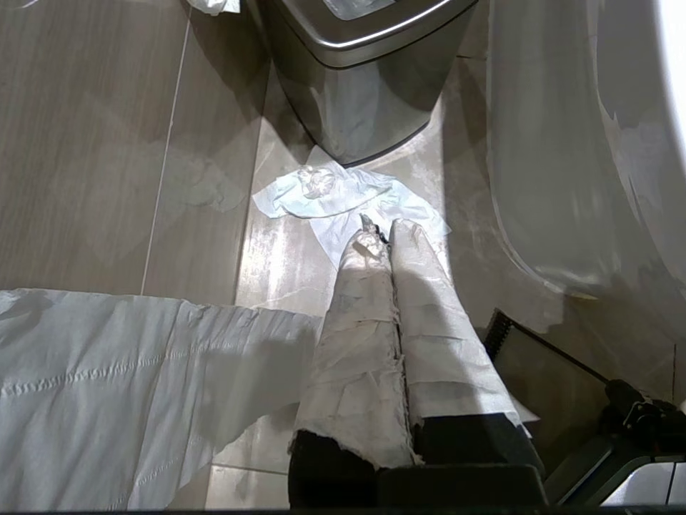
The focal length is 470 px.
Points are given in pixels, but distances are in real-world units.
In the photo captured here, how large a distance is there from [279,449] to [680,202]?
0.55 meters

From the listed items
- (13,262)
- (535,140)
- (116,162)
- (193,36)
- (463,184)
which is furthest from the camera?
(463,184)

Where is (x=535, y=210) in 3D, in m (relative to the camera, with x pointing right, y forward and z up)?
(0.230, 0.553, 0.056)

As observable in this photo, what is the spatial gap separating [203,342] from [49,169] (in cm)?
13.3

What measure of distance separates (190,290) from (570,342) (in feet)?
1.61

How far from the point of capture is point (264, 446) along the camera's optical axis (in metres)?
0.63

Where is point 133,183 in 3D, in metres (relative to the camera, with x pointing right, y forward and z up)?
(-0.156, 0.346, 0.055)

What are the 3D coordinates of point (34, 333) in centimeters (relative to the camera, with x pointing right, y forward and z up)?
(-7.5, 11.1, -1.9)

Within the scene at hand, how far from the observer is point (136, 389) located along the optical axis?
16.8cm

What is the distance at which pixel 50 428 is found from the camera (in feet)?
0.40

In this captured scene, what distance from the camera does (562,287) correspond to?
2.053 ft

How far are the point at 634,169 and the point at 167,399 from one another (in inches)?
11.29

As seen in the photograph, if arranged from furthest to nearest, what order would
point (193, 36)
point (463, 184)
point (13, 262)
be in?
point (463, 184)
point (193, 36)
point (13, 262)

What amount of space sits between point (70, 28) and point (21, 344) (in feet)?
0.73

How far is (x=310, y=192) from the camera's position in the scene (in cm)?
66.0

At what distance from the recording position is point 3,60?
213 millimetres

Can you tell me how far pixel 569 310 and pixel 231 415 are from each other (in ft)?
1.65

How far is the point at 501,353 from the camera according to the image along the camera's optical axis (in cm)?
60.5

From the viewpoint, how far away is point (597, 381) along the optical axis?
0.61m

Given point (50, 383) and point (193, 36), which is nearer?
point (50, 383)

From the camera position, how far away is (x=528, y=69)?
0.55 meters

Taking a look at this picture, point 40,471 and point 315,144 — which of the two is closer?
point 40,471

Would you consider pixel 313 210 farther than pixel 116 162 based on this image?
Yes
